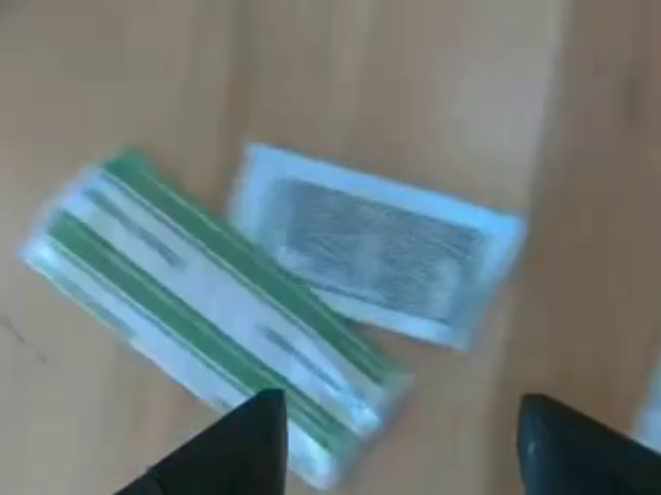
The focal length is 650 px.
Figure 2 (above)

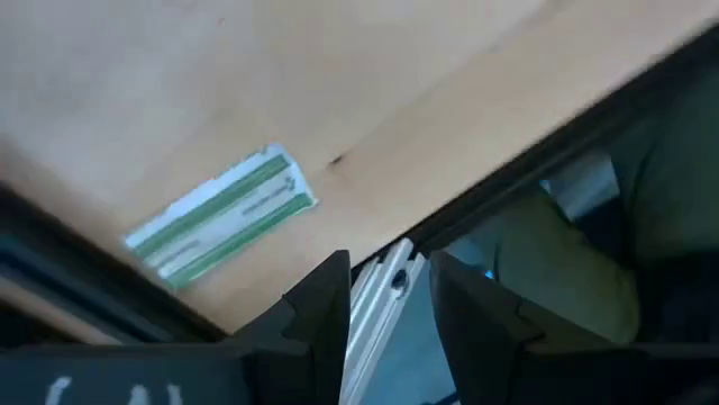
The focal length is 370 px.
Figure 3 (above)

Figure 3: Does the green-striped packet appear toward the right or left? left
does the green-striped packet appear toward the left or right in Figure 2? left
